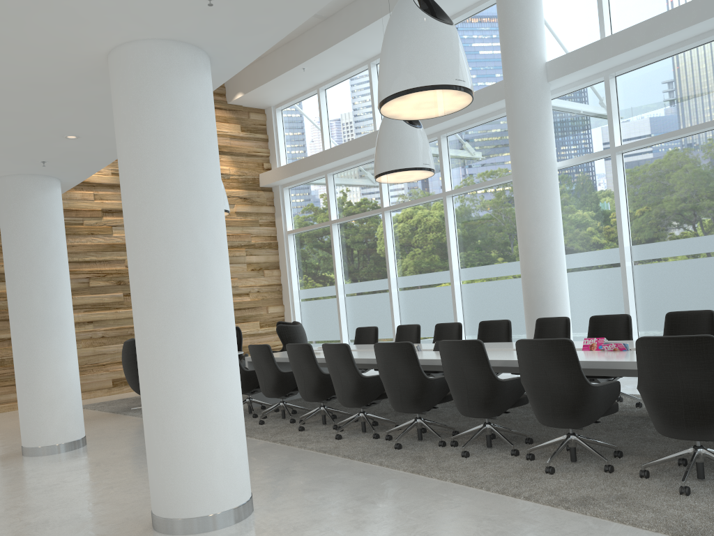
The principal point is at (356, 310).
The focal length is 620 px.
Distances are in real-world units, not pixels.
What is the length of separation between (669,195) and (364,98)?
21.6ft

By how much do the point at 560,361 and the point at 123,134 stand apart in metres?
3.27

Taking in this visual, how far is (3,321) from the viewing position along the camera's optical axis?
36.6 ft

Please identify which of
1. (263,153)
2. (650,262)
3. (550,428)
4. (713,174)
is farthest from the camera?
(263,153)

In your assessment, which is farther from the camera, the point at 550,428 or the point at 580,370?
the point at 550,428

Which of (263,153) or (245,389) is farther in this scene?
(263,153)

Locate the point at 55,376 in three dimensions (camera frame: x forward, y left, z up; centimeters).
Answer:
(687, 335, -73)

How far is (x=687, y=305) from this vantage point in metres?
8.26

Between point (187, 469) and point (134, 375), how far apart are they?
606 cm

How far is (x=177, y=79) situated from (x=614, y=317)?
5.01 meters

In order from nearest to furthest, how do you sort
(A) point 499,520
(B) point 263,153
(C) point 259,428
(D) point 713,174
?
(A) point 499,520
(C) point 259,428
(D) point 713,174
(B) point 263,153

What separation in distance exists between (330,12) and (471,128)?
343 centimetres

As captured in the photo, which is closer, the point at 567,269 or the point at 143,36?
the point at 143,36

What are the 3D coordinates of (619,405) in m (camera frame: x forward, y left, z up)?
(6.55, -2.78, -1.00)

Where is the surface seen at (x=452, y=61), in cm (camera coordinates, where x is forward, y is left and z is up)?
(530, -82, 213)

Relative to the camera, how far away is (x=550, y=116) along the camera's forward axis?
9.00 m

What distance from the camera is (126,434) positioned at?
7.66 meters

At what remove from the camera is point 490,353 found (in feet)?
19.8

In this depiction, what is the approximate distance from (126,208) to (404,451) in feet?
10.0

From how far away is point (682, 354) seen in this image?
370 cm

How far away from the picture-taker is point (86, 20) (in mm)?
3545

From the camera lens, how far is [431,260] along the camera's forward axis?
11.7m

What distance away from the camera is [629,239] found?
880 centimetres
